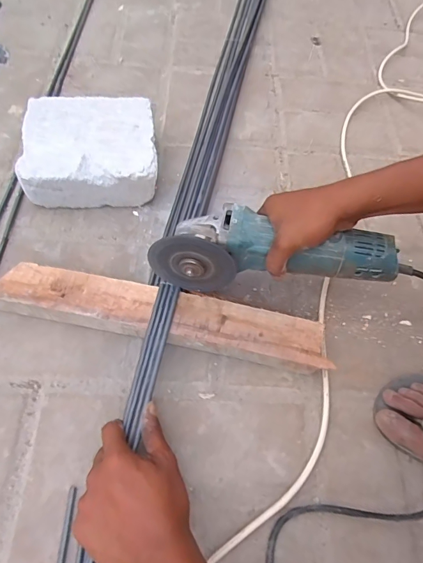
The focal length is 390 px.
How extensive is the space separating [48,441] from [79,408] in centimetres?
4.5

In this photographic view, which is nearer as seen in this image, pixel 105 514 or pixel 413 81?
pixel 105 514

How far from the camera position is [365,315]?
53.1 cm

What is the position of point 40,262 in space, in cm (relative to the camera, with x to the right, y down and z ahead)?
(-23.9, -2.7, 54.0)

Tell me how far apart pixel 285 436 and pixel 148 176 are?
38.4 cm

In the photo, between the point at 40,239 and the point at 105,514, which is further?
the point at 40,239

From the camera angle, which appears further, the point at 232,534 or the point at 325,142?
the point at 325,142

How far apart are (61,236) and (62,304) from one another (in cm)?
14.4

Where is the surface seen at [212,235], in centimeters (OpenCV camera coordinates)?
(0.1, -5.1, 43.5)

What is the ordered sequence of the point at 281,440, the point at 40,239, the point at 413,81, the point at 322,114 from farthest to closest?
1. the point at 413,81
2. the point at 322,114
3. the point at 40,239
4. the point at 281,440

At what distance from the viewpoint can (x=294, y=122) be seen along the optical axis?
2.382 feet

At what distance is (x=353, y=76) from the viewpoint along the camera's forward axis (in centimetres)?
81.5

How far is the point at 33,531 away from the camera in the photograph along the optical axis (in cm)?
38.8

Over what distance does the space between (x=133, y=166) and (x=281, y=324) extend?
0.977ft

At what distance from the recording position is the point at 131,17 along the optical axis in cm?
88.8

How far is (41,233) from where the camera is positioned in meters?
0.565

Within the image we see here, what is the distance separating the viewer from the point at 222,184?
637mm

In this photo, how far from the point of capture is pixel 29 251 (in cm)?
54.6

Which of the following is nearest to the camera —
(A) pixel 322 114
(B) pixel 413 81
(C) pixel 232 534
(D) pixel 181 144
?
(C) pixel 232 534

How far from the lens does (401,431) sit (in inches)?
16.93

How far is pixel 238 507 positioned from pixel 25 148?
53.3cm

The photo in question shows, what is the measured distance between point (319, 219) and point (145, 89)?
53.2 cm

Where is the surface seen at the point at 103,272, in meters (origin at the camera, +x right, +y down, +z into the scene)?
(-0.152, -0.012, 0.544)
